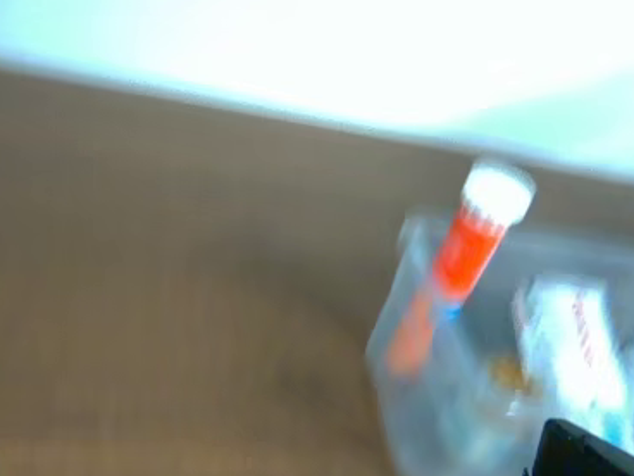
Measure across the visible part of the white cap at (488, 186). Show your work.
Physical size: about 3.4 cm
Edges: (467, 176), (528, 206)
Size in pixels = sqrt((528 - 467)^2 + (206 - 176)^2) = 68 px
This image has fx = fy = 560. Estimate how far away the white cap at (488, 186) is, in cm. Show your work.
Depth = focal length * physical size / size in pixels = 560 * 3.4 / 68 = 28.0 cm
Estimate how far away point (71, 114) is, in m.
0.53
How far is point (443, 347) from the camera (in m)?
0.27
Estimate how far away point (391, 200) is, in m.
0.54
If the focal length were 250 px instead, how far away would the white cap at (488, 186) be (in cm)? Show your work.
Depth = focal length * physical size / size in pixels = 250 * 3.4 / 68 = 12.5 cm
